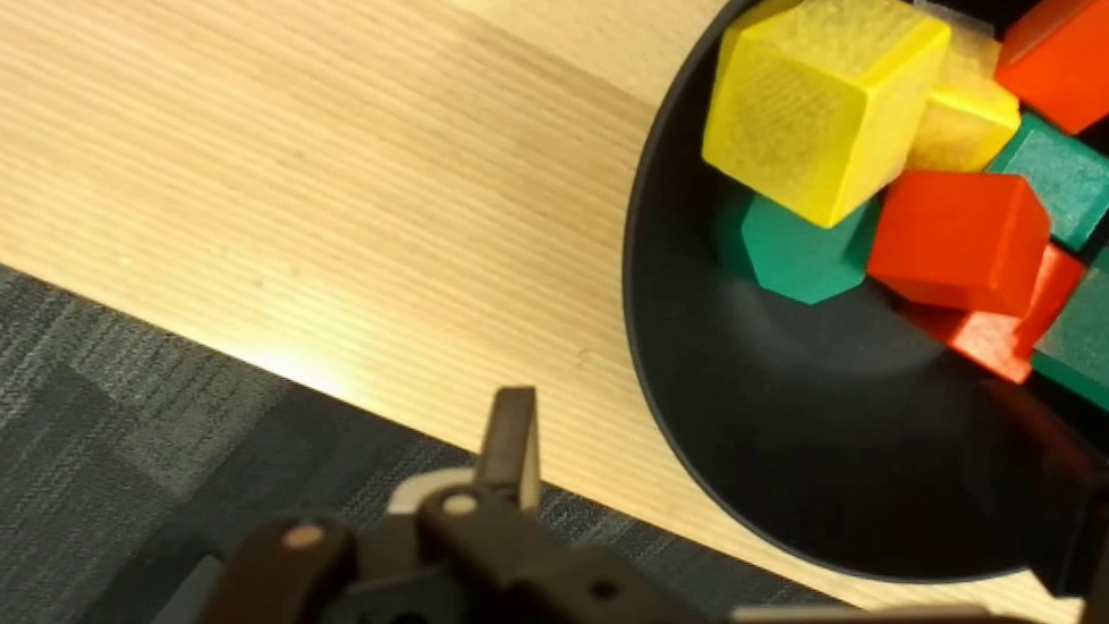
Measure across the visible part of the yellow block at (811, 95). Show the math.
Real span ≈ 4.8 cm
Edges: (719, 61), (915, 134)
Span in the image = √((915 - 719)² + (134 - 61)²) = 209 px
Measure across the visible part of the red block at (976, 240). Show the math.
Real span ≈ 4.0 cm
Edges: (878, 228), (1042, 249)
Span in the image = √((1042 - 878)² + (249 - 228)²) = 165 px
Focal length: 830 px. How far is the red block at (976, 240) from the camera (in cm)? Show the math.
Distance = focal length × real span / span in the image = 830 × 4.0 / 165 = 20.1 cm
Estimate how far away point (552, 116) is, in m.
0.253
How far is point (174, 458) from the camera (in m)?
1.109
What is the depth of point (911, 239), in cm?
20.7
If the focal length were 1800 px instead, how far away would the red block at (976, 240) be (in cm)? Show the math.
Distance = focal length × real span / span in the image = 1800 × 4.0 / 165 = 43.6 cm
